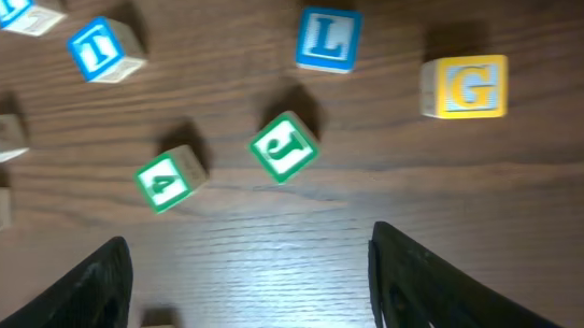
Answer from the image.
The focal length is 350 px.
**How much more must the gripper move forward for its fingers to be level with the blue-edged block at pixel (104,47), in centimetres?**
14 centimetres

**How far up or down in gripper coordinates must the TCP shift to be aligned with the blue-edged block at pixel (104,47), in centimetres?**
3 centimetres up

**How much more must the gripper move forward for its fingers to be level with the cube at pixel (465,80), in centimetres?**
9 centimetres

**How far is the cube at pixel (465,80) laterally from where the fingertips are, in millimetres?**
109 millimetres to the right

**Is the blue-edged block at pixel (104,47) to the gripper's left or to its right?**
left

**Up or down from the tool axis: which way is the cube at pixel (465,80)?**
up

